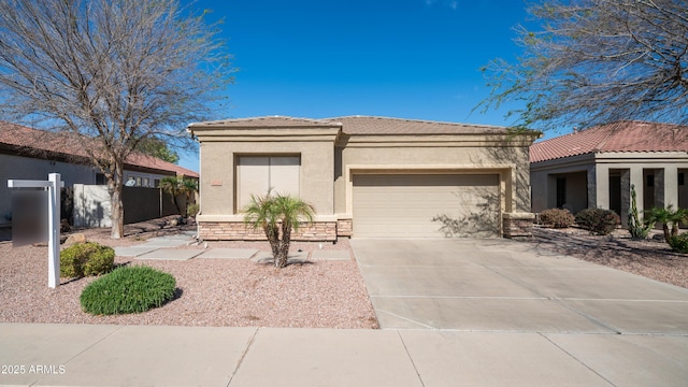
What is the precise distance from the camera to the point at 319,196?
11.4 metres

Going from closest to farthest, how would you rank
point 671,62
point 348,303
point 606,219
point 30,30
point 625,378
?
point 625,378, point 348,303, point 671,62, point 30,30, point 606,219

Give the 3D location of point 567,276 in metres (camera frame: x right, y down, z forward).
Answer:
(4.97, 1.86, 7.39)

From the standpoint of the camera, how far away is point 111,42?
1005 centimetres

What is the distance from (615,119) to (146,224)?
1954cm

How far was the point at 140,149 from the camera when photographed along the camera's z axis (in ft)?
41.4

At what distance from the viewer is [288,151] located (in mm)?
11492

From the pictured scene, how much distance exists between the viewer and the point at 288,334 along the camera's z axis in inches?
169

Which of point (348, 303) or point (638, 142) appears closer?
point (348, 303)

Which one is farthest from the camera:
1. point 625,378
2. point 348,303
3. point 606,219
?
point 606,219

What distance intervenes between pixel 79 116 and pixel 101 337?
8.87m

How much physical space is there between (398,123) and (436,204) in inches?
160

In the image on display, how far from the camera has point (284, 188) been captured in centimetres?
1178

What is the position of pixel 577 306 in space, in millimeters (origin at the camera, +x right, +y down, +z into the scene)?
(3863, 1874, 5480)

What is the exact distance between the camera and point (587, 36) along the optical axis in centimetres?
834

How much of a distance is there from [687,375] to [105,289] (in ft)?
24.0

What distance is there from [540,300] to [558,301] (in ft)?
0.97

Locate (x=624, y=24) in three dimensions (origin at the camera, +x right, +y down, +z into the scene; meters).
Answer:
(6.65, -4.02, 7.87)

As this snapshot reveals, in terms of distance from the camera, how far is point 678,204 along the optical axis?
55.7ft

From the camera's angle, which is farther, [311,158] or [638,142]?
[638,142]

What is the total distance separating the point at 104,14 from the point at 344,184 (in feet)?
30.2

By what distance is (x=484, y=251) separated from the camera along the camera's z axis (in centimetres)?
1038

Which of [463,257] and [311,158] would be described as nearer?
[463,257]
